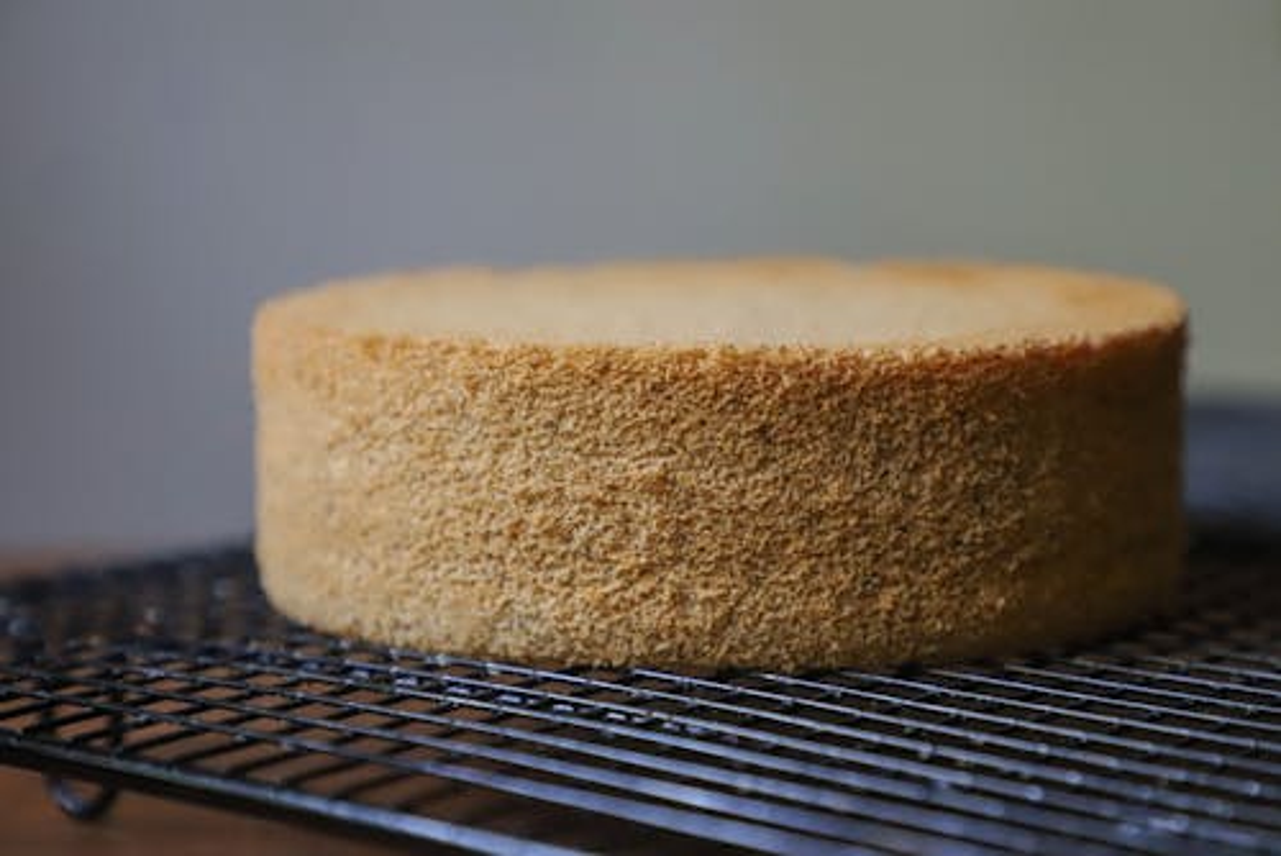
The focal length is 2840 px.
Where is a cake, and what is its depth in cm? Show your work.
Position in the image: (723, 460)
Endpoints: (262, 460), (1177, 460)
Apparent span = 1177 - 262 = 915 px
Physical span ≈ 19.8 cm
Distance = focal length · physical span / apparent span = 2840 · 19.8 / 915 = 61.5 cm
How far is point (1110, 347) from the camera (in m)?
0.630
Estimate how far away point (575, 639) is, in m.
0.612
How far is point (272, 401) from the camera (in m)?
0.663
